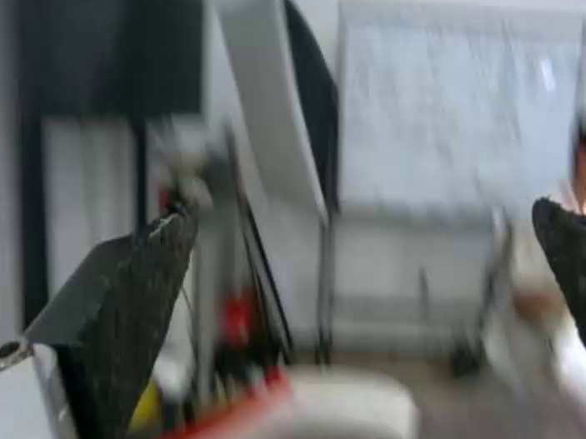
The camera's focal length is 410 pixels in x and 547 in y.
The range from the camera to the spot at (x=389, y=1) is 234 centimeters.
Going straight from the spot at (x=382, y=256) to the spot at (x=389, y=1) covers 127 centimeters.
Measured in 3D, the distance from the spot at (x=370, y=334) to the spot at (x=445, y=332) is 56 centimeters.
The estimated depth of the spot at (x=413, y=271) from the camera is 282 centimeters.
The estimated depth of the spot at (x=382, y=256) from the camera is 281 centimeters.
